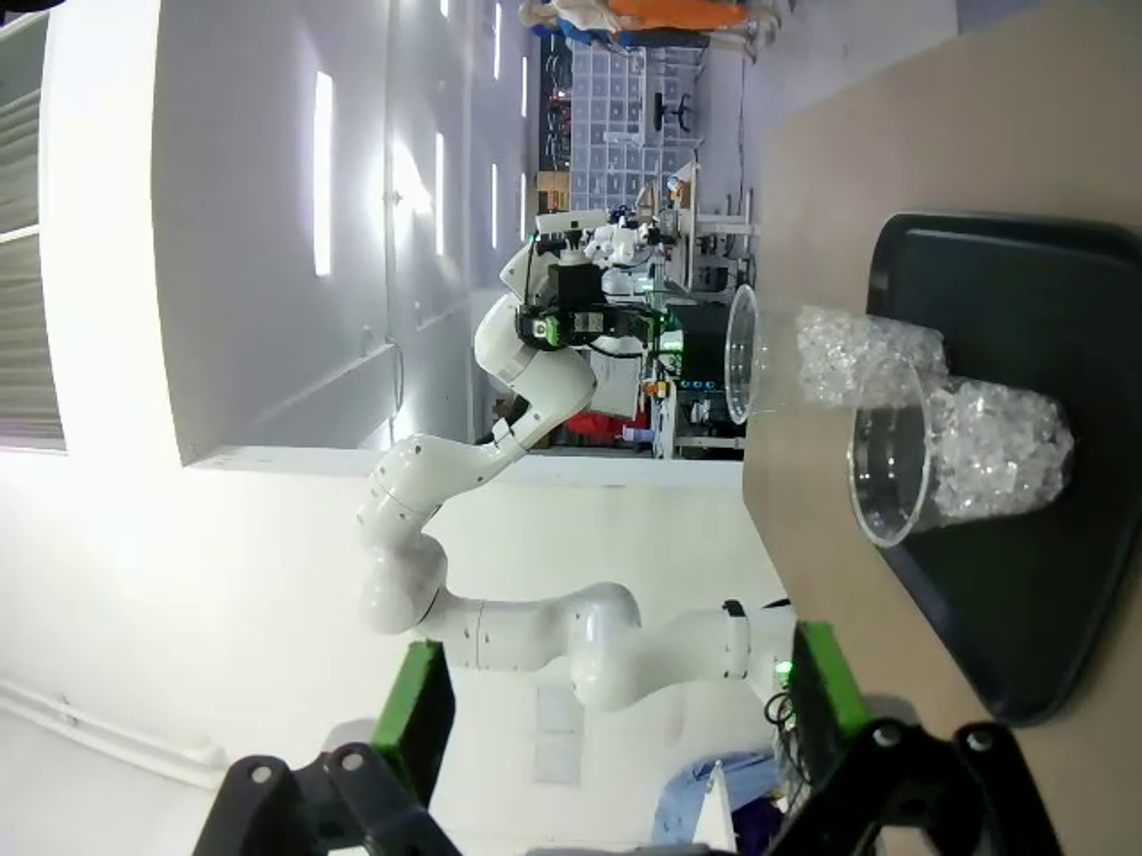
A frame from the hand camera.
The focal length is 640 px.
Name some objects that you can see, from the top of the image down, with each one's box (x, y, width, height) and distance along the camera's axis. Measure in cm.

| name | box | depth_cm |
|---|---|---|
| black tray | [867, 214, 275, 512] | 29.1 |
| clear plastic cup | [849, 360, 225, 187] | 24.4 |
| blue cloth | [653, 753, 127, 92] | 214.7 |

